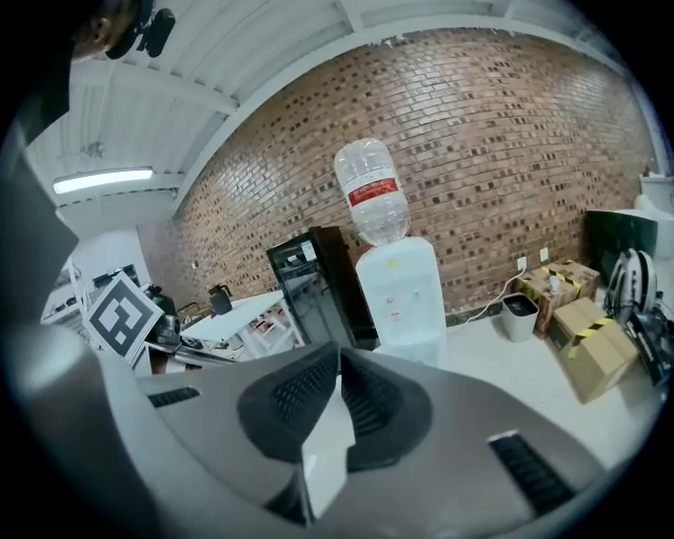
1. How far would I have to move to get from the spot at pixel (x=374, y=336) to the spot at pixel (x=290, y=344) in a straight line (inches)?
27.2
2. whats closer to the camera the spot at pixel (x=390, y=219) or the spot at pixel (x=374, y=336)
spot at pixel (x=390, y=219)
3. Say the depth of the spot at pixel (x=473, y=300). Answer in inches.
37.8
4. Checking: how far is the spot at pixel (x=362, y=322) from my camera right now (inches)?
42.5
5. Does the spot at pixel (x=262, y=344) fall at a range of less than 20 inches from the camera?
no
